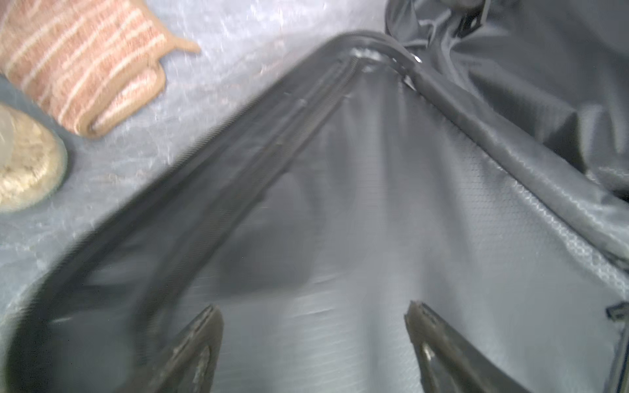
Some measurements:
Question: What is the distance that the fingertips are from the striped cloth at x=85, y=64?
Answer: The Euclidean distance from the gripper fingertips to the striped cloth at x=85, y=64 is 27.9 cm.

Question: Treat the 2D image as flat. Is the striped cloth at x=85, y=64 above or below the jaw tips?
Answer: In the 2D image, the striped cloth at x=85, y=64 is above the jaw tips.

